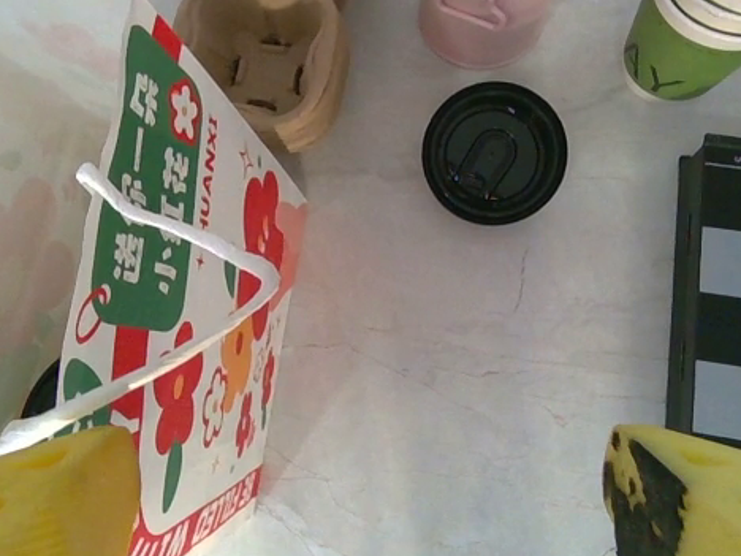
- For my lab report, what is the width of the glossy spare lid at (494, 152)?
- approximately 9.0 cm
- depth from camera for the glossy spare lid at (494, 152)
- approximately 40.7 cm
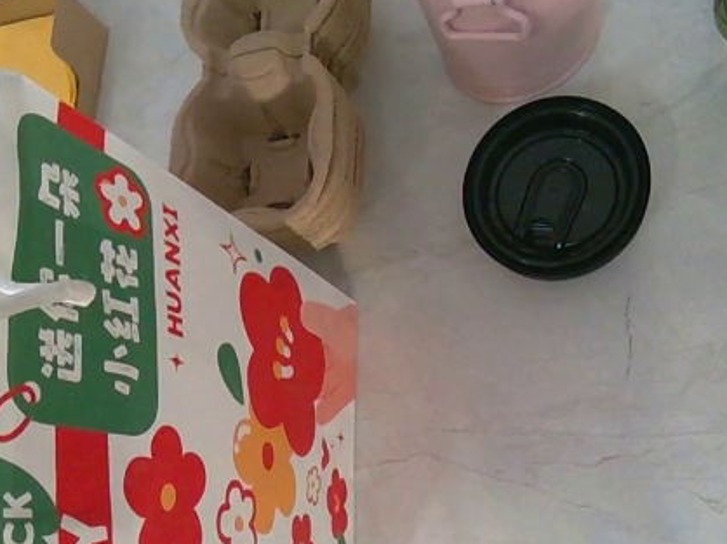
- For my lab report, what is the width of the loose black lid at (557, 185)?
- approximately 9.0 cm
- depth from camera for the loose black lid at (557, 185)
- approximately 35.8 cm
